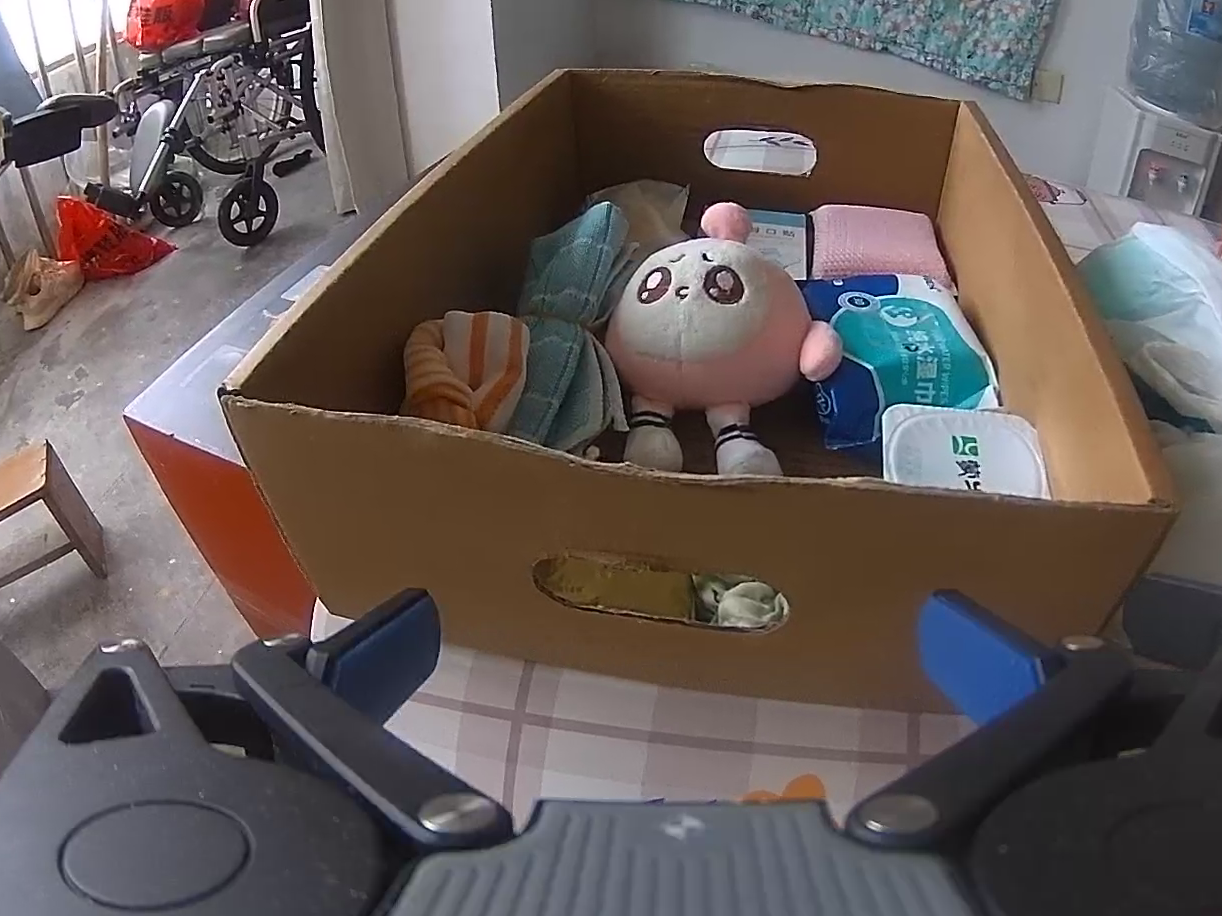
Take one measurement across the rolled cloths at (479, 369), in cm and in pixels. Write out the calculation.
Real size ≈ 5.1 cm
Edge pixels: (403, 358), (525, 377)
Size in pixels = √((525 − 403)² + (377 − 358)²) = 123 px
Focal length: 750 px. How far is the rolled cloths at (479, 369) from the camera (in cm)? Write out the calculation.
Distance from the camera = focal length × real size / size in pixels = 750 × 5.1 / 123 = 31.1 cm
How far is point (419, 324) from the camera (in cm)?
31.1
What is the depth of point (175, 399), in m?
0.45
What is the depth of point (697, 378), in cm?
32.4
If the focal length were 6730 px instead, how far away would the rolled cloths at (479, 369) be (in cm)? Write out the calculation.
Distance from the camera = focal length × real size / size in pixels = 6730 × 5.1 / 123 = 279.0 cm
